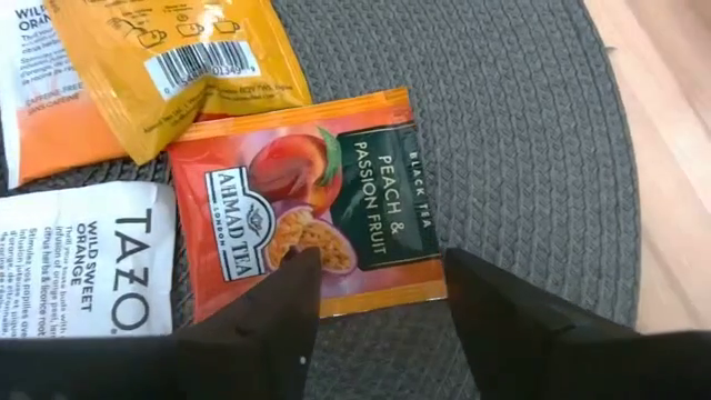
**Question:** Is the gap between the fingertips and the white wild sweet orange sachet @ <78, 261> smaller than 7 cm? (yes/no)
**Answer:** no

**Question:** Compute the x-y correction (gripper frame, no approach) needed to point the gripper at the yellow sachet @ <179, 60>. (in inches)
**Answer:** It's 2.5 in to the left and 2.3 in up.

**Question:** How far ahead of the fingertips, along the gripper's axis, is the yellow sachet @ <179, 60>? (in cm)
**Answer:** About 2.0 cm.

